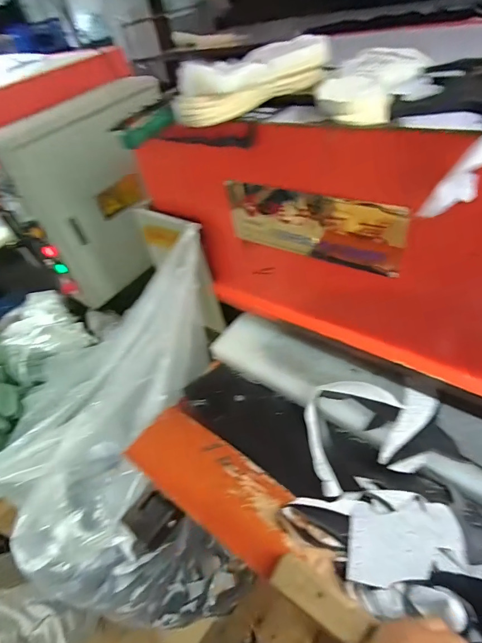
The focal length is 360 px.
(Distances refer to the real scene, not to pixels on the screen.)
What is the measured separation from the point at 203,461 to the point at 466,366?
458 mm

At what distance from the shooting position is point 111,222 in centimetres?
104.2

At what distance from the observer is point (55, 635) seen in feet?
3.58

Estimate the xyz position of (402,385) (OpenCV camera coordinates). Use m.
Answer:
(0.261, 0.104, 0.575)

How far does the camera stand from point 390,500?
48.2cm

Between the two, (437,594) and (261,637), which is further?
(261,637)

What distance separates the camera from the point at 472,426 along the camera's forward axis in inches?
20.19

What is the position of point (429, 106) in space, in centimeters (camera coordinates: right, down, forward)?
(20.5, -23.3, 38.6)

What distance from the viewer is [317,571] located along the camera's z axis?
0.43 m

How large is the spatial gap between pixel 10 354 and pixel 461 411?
1.25 m

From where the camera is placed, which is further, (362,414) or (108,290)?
(108,290)

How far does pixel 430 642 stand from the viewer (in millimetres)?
317

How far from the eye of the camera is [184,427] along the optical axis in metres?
0.61

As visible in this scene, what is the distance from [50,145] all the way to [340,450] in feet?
3.06

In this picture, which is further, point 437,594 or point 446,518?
point 446,518

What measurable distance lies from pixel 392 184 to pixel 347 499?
42.0 cm

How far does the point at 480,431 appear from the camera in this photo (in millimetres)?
503

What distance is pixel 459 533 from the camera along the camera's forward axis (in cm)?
44.7

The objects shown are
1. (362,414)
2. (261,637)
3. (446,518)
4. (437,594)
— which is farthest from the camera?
(261,637)

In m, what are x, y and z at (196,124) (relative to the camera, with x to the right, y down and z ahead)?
(-0.061, -0.269, 0.486)

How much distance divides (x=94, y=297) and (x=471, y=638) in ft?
3.65

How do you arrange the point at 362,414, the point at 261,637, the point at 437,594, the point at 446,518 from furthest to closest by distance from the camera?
the point at 261,637 > the point at 362,414 > the point at 446,518 > the point at 437,594

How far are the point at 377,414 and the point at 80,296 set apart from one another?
97.1cm
